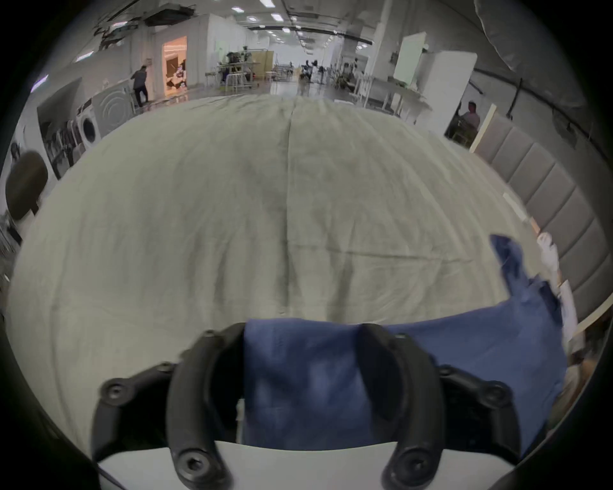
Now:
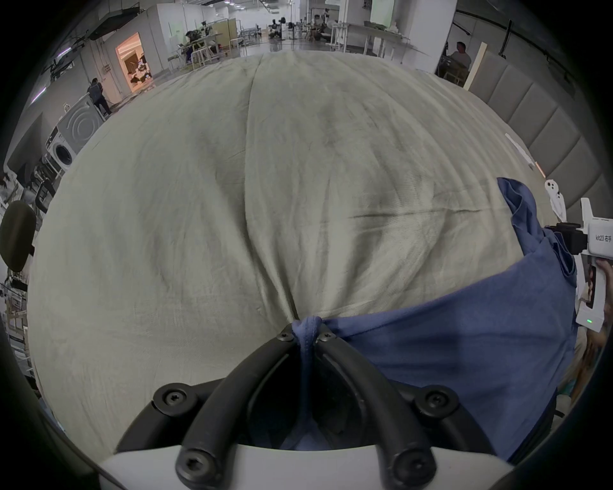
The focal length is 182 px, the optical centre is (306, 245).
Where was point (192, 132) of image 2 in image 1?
[237, 157]
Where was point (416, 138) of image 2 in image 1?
[422, 199]
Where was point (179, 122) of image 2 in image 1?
[223, 144]
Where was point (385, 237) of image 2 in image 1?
[394, 273]
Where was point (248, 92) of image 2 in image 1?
[287, 135]
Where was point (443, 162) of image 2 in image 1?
[443, 220]
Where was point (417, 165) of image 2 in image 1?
[421, 221]
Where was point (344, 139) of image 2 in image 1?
[366, 194]
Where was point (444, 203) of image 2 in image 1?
[440, 254]
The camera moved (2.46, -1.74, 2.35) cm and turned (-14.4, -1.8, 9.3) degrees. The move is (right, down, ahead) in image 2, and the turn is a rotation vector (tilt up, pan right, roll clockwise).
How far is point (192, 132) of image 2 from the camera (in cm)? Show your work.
In image 1: (237, 157)
Lens distortion: too large to triangulate
Estimated depth ≈ 15.3 cm
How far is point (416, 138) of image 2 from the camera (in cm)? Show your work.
In image 1: (422, 199)
Lens distortion: too large to triangulate
Estimated depth ≈ 15.7 cm
